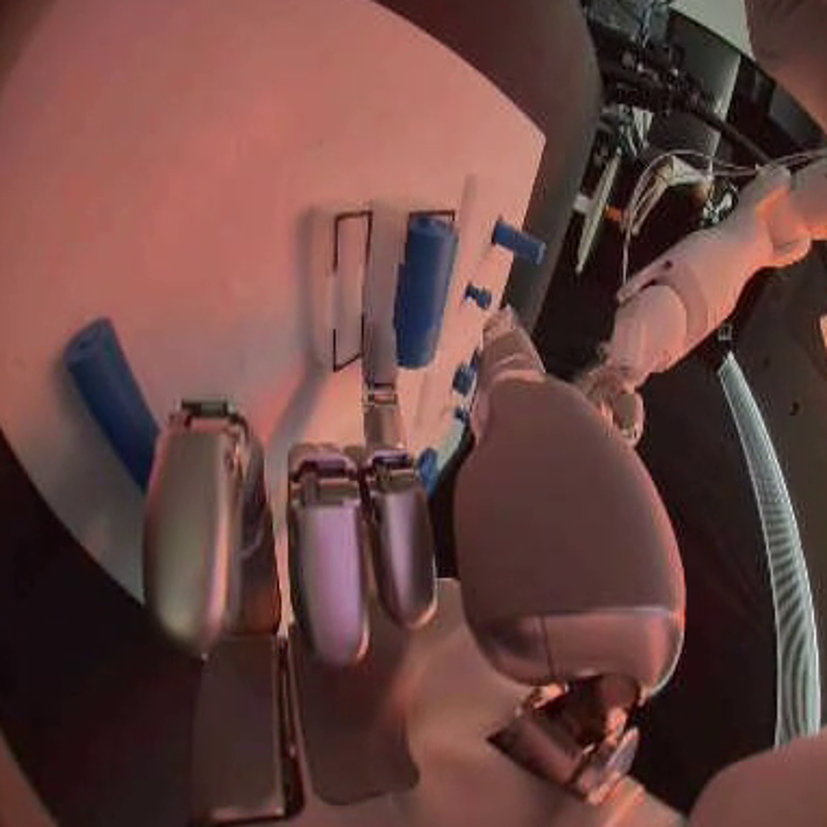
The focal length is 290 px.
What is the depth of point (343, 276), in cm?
10.4
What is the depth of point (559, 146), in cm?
29.8
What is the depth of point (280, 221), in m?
0.082
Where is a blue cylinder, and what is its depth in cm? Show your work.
Location: (423, 280)
Opposite edges: (397, 288), (446, 297)
Size in pixels = sqrt((446 - 397)**2 + (297 - 288)**2) = 50 px
Real size ~ 2.4 cm
Distance from the camera = focal length * real size / size in pixels = 290 * 2.4 / 50 = 13.9 cm
